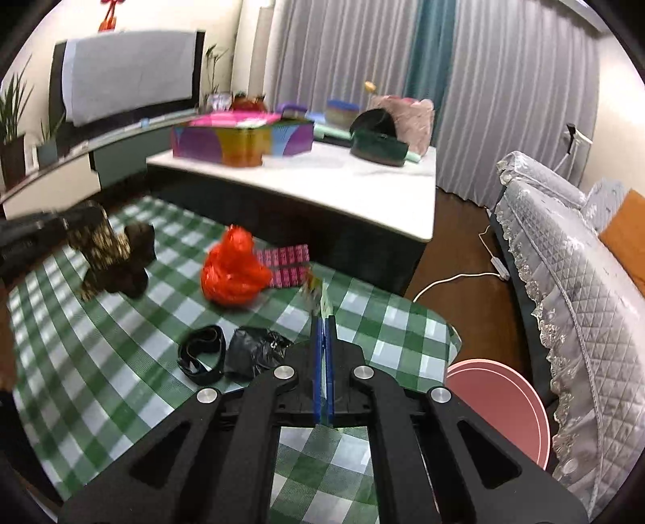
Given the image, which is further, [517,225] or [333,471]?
[517,225]

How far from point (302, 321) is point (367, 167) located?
1.165 feet

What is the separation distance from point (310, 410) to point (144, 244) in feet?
0.698

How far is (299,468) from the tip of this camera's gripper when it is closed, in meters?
0.137

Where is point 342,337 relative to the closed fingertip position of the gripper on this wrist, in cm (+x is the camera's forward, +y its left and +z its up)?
(14.3, -2.2, -4.7)

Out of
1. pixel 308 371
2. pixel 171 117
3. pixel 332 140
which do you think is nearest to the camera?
pixel 308 371

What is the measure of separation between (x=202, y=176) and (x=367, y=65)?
1.974 m

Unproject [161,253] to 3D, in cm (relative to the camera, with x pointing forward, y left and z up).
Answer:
(33.9, 25.9, 1.8)

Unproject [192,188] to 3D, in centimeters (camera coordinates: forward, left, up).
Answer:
(39.9, 24.0, 14.1)

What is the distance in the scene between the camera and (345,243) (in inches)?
12.73

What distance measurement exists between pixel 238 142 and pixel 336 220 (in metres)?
0.215

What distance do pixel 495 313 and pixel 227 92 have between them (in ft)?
7.163

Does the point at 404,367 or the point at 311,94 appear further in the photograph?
the point at 311,94

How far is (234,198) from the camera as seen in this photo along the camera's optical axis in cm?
36.5

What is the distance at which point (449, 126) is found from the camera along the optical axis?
5.139 feet

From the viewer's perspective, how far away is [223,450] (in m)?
0.055

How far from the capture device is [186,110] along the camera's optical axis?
4.112 feet

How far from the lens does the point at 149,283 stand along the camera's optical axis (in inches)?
11.31

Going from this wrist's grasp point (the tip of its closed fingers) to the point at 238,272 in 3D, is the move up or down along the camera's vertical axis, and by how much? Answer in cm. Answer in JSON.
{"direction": "up", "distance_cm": 2.8}

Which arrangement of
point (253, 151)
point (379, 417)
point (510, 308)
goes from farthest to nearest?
point (510, 308) > point (253, 151) > point (379, 417)

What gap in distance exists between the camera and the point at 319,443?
0.573ft

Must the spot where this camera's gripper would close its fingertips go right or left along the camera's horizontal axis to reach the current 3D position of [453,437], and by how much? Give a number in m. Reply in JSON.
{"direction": "right", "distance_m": 0.034}

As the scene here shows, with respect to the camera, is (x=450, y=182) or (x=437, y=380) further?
(x=450, y=182)

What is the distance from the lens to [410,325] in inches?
11.61

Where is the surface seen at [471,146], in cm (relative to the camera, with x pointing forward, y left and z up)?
(156.1, -119.9, 95.1)

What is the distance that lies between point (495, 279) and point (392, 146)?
2.793ft

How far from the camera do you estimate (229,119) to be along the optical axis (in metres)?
0.422
